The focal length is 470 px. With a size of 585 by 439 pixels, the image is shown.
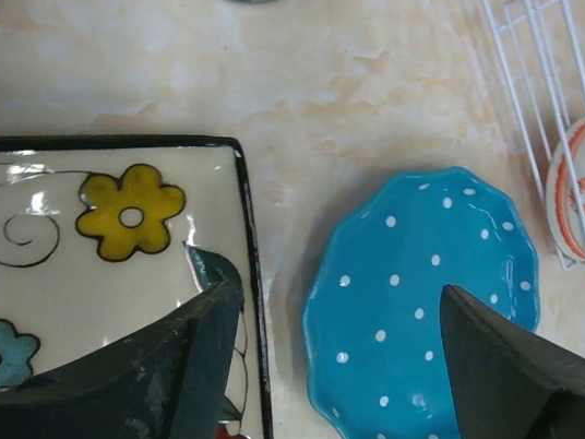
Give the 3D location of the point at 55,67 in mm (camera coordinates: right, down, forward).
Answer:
(-108, -70, 229)

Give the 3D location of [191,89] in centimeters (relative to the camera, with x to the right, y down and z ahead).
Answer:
(-5.2, -6.8, 25.4)

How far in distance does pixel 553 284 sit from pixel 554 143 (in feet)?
0.389

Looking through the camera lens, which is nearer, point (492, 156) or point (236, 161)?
point (236, 161)

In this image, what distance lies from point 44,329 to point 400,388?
214 millimetres

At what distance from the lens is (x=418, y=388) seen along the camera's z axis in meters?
0.316

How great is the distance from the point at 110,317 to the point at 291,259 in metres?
0.102

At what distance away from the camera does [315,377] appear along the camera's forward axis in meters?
0.270

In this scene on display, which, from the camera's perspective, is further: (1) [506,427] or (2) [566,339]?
(2) [566,339]

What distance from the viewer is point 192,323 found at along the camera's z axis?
0.107 m

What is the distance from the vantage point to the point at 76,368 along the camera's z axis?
3.34 inches

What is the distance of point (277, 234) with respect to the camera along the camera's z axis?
27.8 cm

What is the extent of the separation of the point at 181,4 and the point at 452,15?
182 millimetres

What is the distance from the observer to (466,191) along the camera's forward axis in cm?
31.2

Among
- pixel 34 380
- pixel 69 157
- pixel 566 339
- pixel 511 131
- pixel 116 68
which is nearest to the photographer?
pixel 34 380

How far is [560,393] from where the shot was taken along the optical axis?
6.4 cm

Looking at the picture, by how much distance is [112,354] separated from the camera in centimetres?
9.1

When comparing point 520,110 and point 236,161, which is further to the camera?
point 520,110

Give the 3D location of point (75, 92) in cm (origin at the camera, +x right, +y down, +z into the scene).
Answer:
(-10.1, -5.9, 23.2)

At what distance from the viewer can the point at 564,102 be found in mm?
370

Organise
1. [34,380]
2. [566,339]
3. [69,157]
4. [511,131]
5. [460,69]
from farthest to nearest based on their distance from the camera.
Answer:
[566,339] > [511,131] > [460,69] > [69,157] > [34,380]

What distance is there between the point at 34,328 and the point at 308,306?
132mm

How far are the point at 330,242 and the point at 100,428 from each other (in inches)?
8.11
